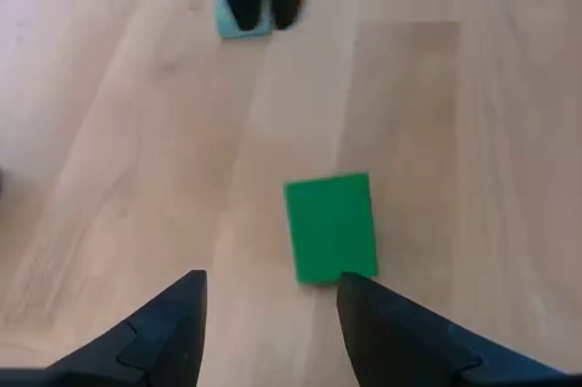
The gripper-frame move from the fingertips to the green block is 0.024m to the right, 0.009m up and 0.043m forward.
